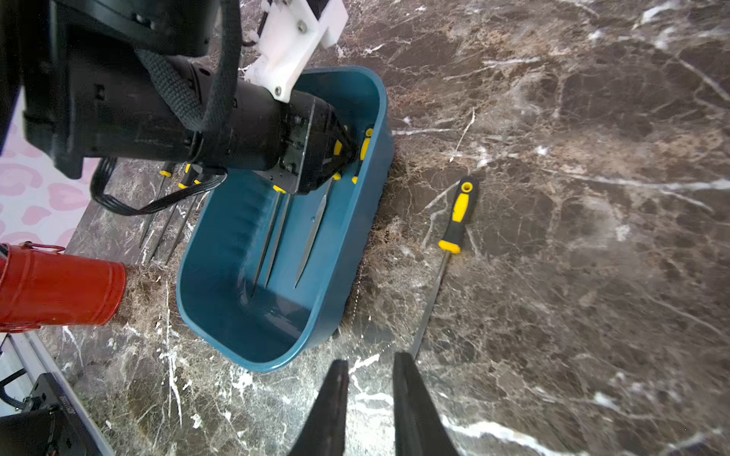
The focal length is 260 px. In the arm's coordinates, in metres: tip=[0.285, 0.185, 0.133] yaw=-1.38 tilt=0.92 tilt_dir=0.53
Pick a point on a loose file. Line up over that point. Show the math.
Loose file: pixel (457, 212)
Spot straight below the gripper: (431, 357)
Error right in the picture ≈ 0.034 m
Error up in the picture ≈ 0.101 m
Picture right, in the arm's axes = (cos(yaw), sin(yaw)) = (cos(-1.38), sin(-1.38)) = (0.190, -0.982)
Picture up, in the arm's axes = (-sin(yaw), cos(yaw)) = (0.982, 0.190)
Move = error right × picture right + error up × picture up = 0.034 × (0.190, -0.982) + 0.101 × (0.982, 0.190) = (0.106, -0.014) m
Target = tip + move = (0.285, 0.185) + (0.106, -0.014) = (0.391, 0.171) m
Length of the move = √(0.106² + (-0.014)²) = 0.107 m
Lined up to begin with (within 0.02 m)? 0.107 ≥ 0.02, so no
